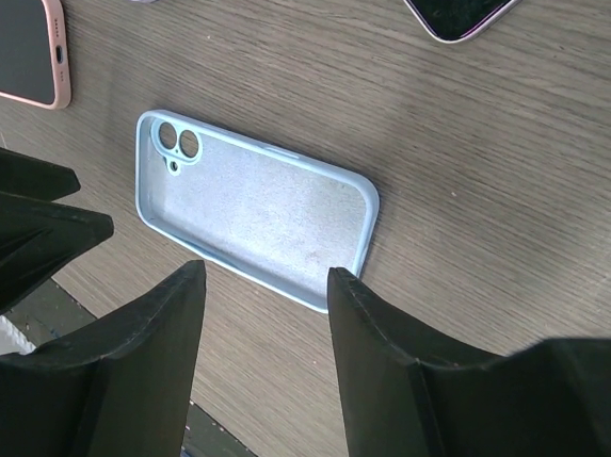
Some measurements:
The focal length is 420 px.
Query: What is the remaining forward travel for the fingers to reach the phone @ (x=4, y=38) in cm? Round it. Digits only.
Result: 20
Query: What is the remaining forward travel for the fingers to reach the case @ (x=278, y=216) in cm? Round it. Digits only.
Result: 6
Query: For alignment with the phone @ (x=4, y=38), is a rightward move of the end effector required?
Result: no
